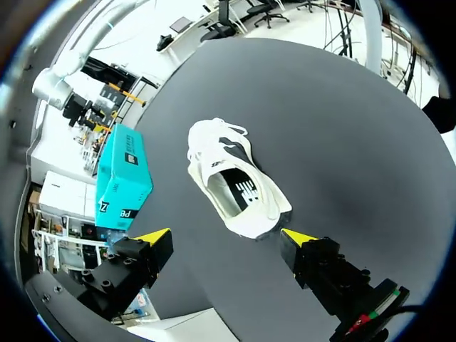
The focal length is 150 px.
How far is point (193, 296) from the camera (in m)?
0.27
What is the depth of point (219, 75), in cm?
44.6
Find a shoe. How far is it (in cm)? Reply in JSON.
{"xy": [252, 206], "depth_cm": 17.0}
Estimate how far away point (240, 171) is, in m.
0.25
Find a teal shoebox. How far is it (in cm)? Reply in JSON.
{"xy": [124, 182], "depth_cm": 38.1}
